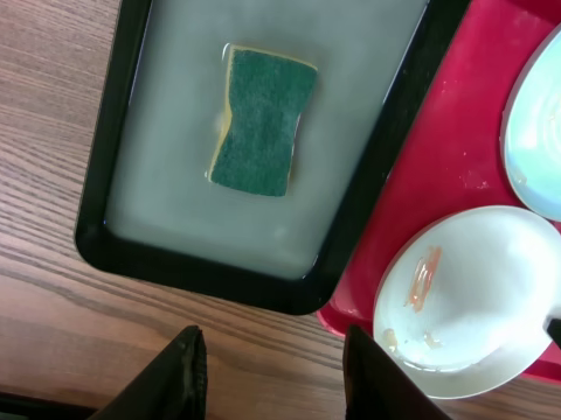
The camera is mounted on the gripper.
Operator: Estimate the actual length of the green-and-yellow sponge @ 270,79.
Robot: 8.8 centimetres
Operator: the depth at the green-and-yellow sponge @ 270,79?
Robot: 23.2 centimetres
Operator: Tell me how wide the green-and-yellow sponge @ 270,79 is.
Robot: 4.7 centimetres
